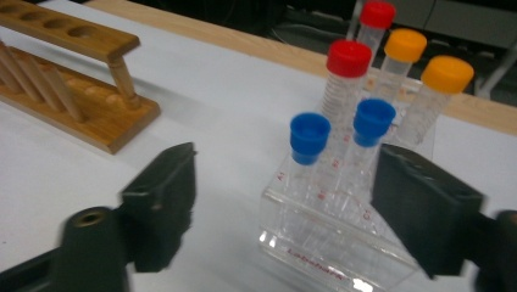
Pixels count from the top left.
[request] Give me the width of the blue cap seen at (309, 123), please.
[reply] Approximately 1.4 centimetres.
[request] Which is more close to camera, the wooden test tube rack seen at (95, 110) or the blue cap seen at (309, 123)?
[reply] The blue cap.
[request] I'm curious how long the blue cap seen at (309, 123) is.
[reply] Approximately 2.2 centimetres.
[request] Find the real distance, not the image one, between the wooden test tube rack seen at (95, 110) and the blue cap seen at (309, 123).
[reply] Approximately 23.7 centimetres.
